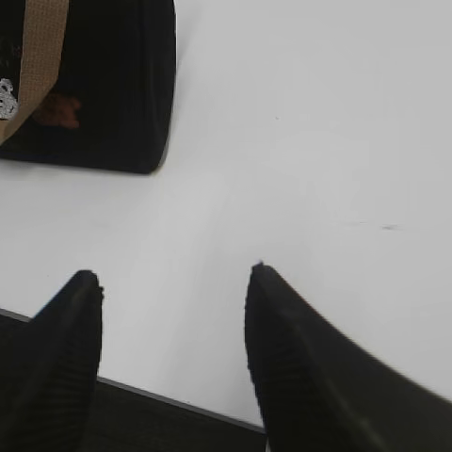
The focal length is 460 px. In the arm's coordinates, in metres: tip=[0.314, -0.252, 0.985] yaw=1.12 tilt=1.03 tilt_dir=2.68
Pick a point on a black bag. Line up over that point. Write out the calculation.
Black bag: pixel (113, 85)
Where the gripper would land: (163, 437)
Error right in the picture ≈ -0.039 m
Error up in the picture ≈ 0.222 m
Picture right, in the arm's axes = (cos(yaw), sin(yaw)) = (cos(1.12), sin(1.12)) = (0.436, 0.900)
Picture up, in the arm's axes = (-sin(yaw), cos(yaw)) = (-0.900, 0.436)
Move = error right × picture right + error up × picture up = -0.039 × (0.436, 0.900) + 0.222 × (-0.900, 0.436) = (-0.217, 0.062) m
Target = tip + move = (0.314, -0.252) + (-0.217, 0.062) = (0.097, -0.190) m
Distance to move = √((-0.217)² + 0.062²) = 0.226 m
Lined up before moving (within 0.02 m)? 0.226 ≥ 0.02, so no
